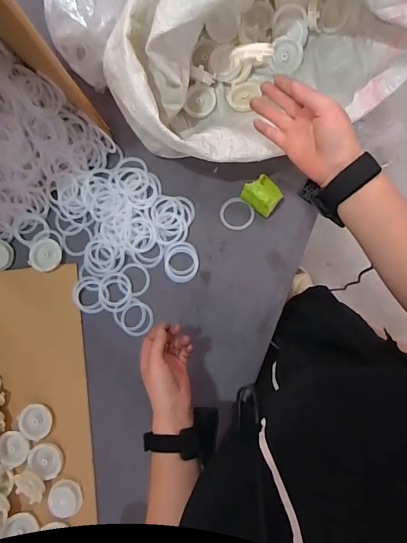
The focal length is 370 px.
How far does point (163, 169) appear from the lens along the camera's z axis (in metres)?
0.655

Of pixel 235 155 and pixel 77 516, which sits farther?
pixel 77 516

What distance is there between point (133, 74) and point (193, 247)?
0.279 meters

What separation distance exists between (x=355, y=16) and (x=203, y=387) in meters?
0.670

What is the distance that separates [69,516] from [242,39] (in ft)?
2.783

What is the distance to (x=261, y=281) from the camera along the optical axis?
2.064 feet

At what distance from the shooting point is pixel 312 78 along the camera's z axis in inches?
24.63

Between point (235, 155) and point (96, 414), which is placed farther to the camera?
point (96, 414)

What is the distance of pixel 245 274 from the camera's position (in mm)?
633

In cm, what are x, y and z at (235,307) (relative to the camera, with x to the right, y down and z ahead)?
(5.6, 6.2, 63.0)

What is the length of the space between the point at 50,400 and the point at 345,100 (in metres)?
0.721

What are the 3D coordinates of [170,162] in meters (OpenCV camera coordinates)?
(-0.060, -0.197, 0.658)

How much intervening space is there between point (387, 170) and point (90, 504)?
131.7 centimetres

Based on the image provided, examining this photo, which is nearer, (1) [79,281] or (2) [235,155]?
(2) [235,155]

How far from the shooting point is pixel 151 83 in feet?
1.936

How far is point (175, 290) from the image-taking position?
64.0 centimetres

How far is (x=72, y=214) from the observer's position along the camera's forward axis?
66.0 cm

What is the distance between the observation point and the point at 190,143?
534 millimetres

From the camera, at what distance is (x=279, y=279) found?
62.6 cm

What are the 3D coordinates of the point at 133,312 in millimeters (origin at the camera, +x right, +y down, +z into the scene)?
(-123, 73, 646)

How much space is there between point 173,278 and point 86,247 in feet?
0.551
